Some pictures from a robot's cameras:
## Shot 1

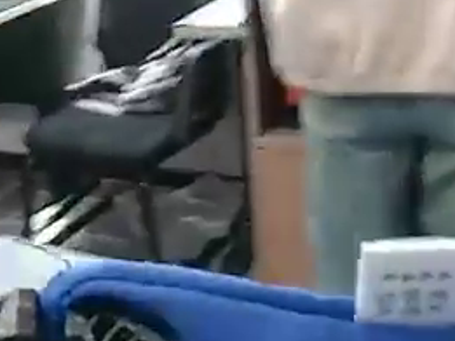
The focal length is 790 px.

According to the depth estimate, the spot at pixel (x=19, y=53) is 2.7 meters from the camera.
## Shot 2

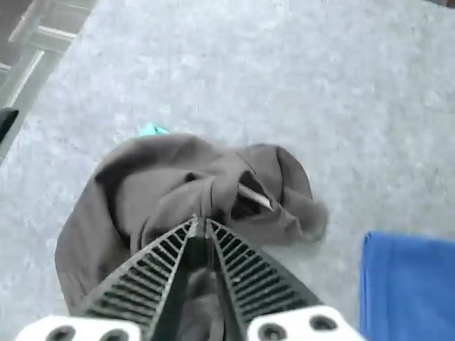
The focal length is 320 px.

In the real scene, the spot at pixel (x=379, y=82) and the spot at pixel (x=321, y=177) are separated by 0.1 meters, point to point.
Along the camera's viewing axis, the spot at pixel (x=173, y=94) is 0.4 meters out.
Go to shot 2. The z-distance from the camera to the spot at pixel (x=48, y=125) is 0.4 meters.
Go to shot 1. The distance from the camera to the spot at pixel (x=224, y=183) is 2.5 meters.
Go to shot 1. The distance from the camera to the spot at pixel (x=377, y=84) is 1.1 meters.
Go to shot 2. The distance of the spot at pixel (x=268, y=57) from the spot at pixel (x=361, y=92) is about 0.1 meters.
